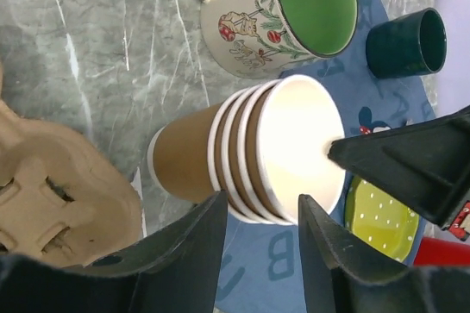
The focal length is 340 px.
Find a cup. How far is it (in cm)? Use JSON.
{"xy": [280, 15], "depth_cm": 24.6}
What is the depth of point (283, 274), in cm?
39.2
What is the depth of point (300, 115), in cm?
22.5
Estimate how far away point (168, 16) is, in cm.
30.1
